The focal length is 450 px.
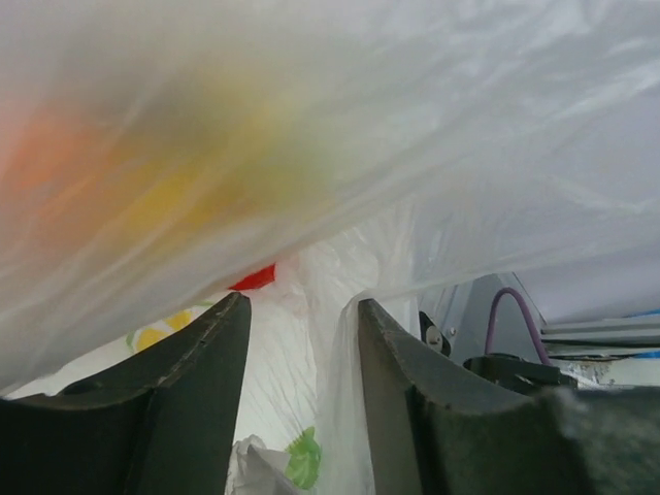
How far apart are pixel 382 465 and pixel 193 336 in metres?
0.05

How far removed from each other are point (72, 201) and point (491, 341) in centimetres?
48.0

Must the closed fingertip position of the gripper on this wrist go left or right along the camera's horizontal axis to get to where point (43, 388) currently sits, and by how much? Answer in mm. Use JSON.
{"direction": "left", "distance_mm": 149}

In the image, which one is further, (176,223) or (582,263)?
(582,263)

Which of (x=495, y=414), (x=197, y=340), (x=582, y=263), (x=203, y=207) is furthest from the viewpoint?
(x=582, y=263)

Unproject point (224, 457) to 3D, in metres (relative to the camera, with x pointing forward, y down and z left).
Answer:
(0.118, 0.057, 0.029)

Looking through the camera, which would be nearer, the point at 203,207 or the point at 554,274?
the point at 203,207

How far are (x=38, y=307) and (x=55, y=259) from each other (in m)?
0.03

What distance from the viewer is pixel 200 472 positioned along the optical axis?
9.5 centimetres

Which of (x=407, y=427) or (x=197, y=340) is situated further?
(x=197, y=340)

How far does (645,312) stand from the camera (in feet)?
2.12

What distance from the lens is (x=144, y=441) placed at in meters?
0.07

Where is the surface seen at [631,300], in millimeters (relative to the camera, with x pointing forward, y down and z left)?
(641, 76, -429)

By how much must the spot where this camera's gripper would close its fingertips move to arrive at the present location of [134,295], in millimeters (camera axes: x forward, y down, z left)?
(115, 10, 108)

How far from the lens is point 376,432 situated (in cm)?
10.8

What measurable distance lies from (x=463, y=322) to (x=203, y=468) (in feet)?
1.56

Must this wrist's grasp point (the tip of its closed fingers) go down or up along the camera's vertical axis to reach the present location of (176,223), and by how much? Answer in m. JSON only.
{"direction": "up", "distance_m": 0.034}

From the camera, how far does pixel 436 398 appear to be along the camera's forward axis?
0.07 meters

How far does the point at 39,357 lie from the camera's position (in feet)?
0.78

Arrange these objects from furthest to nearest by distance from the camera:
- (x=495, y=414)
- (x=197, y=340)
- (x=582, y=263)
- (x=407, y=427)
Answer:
(x=582, y=263), (x=197, y=340), (x=407, y=427), (x=495, y=414)

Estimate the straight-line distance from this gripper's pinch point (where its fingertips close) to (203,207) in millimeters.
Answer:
164

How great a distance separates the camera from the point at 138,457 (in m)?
0.06

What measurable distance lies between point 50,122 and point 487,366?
0.34m

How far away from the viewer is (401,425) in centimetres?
7.6

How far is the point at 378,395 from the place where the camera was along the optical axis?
104mm

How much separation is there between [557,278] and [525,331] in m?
0.10

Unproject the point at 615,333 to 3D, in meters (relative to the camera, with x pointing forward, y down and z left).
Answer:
(0.618, 0.118, -0.392)
